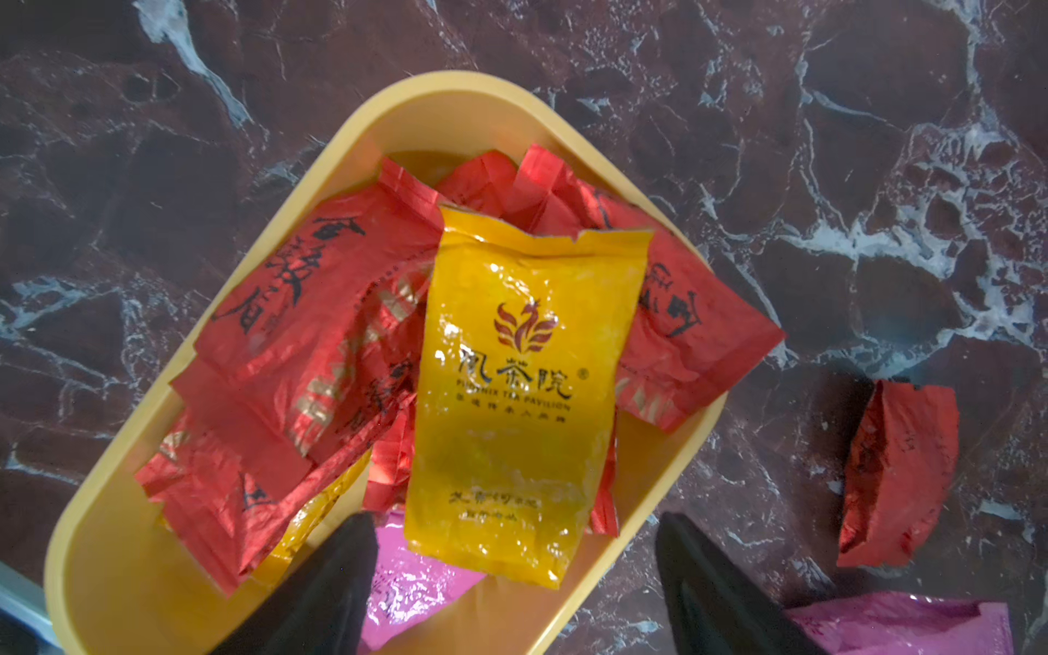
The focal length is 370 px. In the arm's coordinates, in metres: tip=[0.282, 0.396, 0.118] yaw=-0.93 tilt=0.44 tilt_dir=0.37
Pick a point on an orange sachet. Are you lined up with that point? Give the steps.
Orange sachet: at (510, 396)
Where the gripper would land: (511, 503)
Offset right in the image ≈ -0.001 m
Offset up in the image ≈ 0.032 m
Image right, in the arm's axes = (cos(yaw), sin(yaw)) = (cos(-0.93), sin(-0.93)) = (0.598, -0.802)
Image up, in the arm's axes = (-sin(yaw), cos(yaw)) = (0.802, 0.598)
Move = offset right × image right + offset up × image up = -0.001 × (0.598, -0.802) + 0.032 × (0.802, 0.598) = (0.025, 0.020) m
Goal = tip + move = (0.282, 0.396) + (0.025, 0.020) = (0.307, 0.416) m
Distance to move = √(0.025² + 0.020²) = 0.032 m
Lined up (within 0.02 m)? 0.032 ≥ 0.02, so no
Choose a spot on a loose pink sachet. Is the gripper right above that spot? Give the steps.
Loose pink sachet: at (907, 624)
Where the gripper would land: (511, 503)
Offset right in the image ≈ 0.220 m
Offset up in the image ≈ -0.103 m
Image right, in the arm's axes = (cos(yaw), sin(yaw)) = (cos(-0.93), sin(-0.93)) = (0.598, -0.802)
Image up, in the arm's axes = (-sin(yaw), cos(yaw)) = (0.802, 0.598)
Move = offset right × image right + offset up × image up = 0.220 × (0.598, -0.802) + (-0.103) × (0.802, 0.598) = (0.049, -0.238) m
Goal = tip + move = (0.282, 0.396) + (0.049, -0.238) = (0.331, 0.158) m
Distance to move = √(0.049² + (-0.238)²) = 0.243 m
Lined up (within 0.02 m)? 0.243 ≥ 0.02, so no
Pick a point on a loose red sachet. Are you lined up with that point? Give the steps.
Loose red sachet: at (896, 477)
Where the gripper would land: (511, 503)
Offset right in the image ≈ 0.213 m
Offset up in the image ≈ -0.029 m, ignoring height (the point only appears above the landing spot because of the viewpoint)
Image right, in the arm's axes = (cos(yaw), sin(yaw)) = (cos(-0.93), sin(-0.93)) = (0.598, -0.802)
Image up, in the arm's axes = (-sin(yaw), cos(yaw)) = (0.802, 0.598)
Move = offset right × image right + offset up × image up = 0.213 × (0.598, -0.802) + (-0.029) × (0.802, 0.598) = (0.104, -0.188) m
Goal = tip + move = (0.282, 0.396) + (0.104, -0.188) = (0.386, 0.208) m
Distance to move = √(0.104² + (-0.188)²) = 0.215 m
Lined up (within 0.02 m)? 0.215 ≥ 0.02, so no
